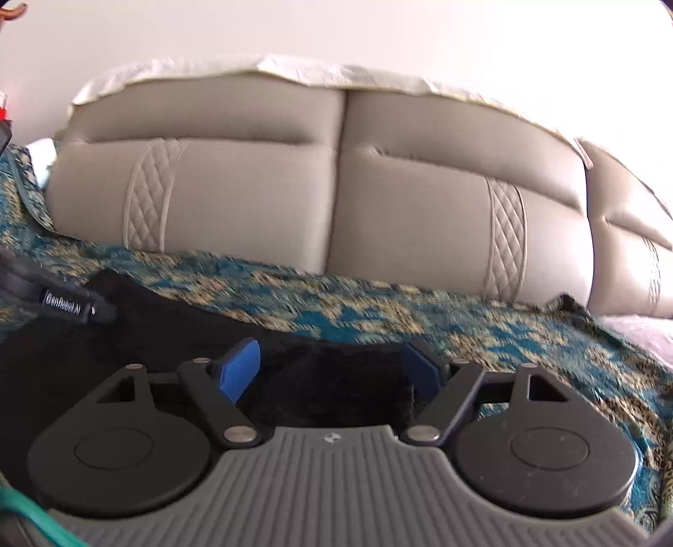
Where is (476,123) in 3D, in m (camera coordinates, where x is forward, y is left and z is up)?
(0.555, -0.296, 0.301)

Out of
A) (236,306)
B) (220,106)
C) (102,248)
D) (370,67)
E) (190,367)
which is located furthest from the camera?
(370,67)

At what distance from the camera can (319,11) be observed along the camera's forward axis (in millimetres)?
558

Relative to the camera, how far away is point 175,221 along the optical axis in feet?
1.602

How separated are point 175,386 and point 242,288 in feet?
1.035

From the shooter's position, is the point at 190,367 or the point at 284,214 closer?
the point at 190,367

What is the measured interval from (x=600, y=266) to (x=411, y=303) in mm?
579

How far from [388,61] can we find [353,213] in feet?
1.257

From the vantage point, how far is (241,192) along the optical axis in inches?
19.96

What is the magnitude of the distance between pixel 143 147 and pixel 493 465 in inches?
26.20

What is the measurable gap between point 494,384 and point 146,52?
0.896 meters

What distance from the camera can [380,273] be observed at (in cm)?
53.5

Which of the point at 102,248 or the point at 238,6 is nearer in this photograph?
the point at 102,248

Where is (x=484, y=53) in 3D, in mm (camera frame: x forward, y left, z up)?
(584, -379, 538)

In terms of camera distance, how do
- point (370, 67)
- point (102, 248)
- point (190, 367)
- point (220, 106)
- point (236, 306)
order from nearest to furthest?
point (190, 367)
point (236, 306)
point (102, 248)
point (220, 106)
point (370, 67)

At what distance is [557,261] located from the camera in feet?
1.768

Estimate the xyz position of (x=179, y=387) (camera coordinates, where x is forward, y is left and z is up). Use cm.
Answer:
(7.8, 4.4, -3.4)

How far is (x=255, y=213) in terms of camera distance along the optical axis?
0.510m

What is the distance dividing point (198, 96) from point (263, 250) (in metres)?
0.348

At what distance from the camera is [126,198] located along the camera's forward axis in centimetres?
47.7

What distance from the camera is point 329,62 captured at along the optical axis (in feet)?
1.908

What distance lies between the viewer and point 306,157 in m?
0.543

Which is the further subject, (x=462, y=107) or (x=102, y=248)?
(x=462, y=107)
